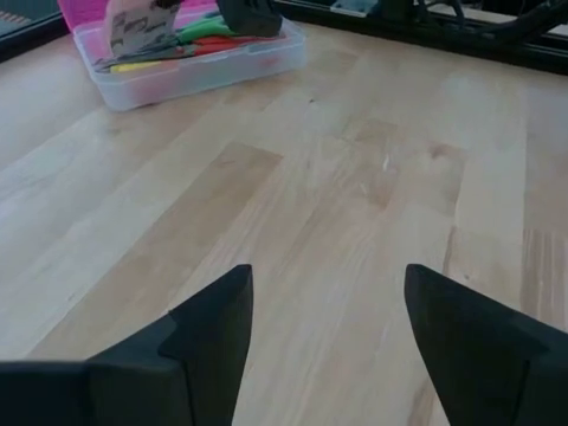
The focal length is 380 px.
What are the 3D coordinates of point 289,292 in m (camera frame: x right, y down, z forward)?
(0.003, 0.047, 0.226)

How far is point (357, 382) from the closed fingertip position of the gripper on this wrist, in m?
0.10

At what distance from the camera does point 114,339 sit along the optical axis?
205 millimetres

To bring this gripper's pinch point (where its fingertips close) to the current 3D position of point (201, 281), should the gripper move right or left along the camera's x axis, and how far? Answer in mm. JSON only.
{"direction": "left", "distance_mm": 63}

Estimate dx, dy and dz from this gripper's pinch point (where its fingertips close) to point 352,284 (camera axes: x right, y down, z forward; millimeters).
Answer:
(27, 23, 121)

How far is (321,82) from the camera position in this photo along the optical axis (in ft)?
1.33

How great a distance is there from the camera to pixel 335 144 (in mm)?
330

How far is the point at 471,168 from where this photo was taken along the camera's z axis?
1.016 feet

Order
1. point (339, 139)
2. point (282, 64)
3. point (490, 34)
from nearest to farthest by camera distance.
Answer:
1. point (339, 139)
2. point (282, 64)
3. point (490, 34)

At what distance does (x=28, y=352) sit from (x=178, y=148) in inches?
7.14

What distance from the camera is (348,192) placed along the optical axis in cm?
28.7

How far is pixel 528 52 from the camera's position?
432 millimetres

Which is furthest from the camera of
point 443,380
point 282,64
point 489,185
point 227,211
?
point 282,64

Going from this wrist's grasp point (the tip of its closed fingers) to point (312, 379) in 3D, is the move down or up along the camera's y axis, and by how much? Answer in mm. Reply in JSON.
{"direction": "down", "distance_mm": 63}

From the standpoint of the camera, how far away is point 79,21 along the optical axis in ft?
1.46

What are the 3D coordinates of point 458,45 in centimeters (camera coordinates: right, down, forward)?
(21.4, -20.5, 46.1)

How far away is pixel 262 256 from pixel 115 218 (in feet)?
0.35

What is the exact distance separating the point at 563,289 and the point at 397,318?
0.11m

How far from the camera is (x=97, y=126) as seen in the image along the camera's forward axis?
0.34 m

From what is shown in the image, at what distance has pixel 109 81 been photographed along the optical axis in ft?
1.11

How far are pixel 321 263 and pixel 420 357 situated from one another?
0.08m

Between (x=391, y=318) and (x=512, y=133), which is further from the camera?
(x=512, y=133)

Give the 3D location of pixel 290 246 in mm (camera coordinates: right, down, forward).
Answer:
(4, 22, 251)

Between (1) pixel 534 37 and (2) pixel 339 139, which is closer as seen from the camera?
(2) pixel 339 139

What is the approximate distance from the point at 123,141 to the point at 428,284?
303 mm

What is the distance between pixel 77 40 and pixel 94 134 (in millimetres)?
125

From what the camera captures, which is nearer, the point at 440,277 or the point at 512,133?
the point at 440,277
